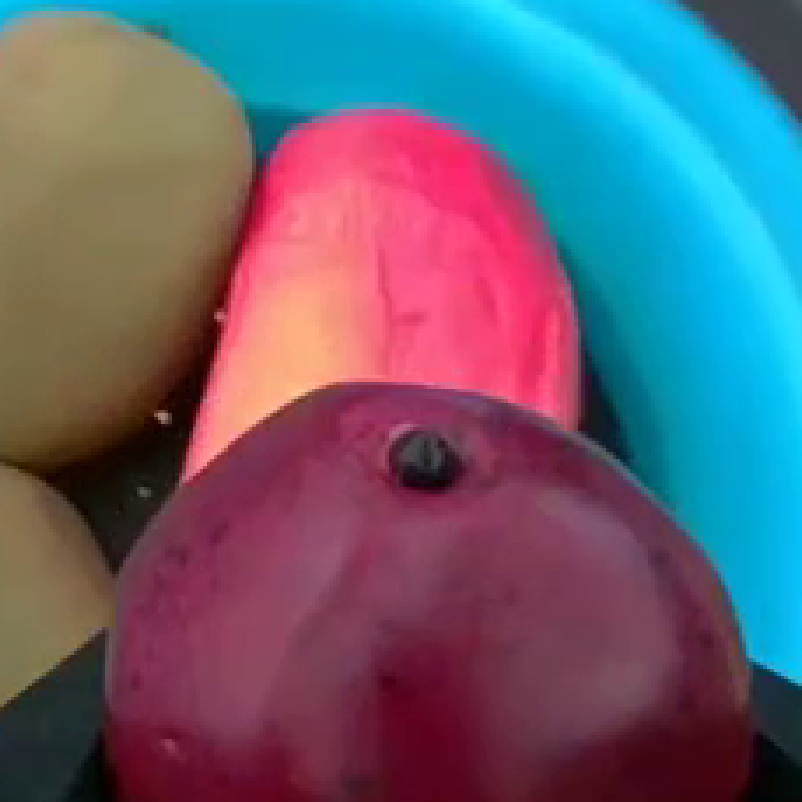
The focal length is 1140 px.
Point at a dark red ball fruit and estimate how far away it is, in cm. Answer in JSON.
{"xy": [429, 716], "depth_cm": 6.8}
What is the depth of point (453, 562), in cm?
7.1
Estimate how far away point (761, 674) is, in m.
0.091
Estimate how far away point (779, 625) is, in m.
0.142
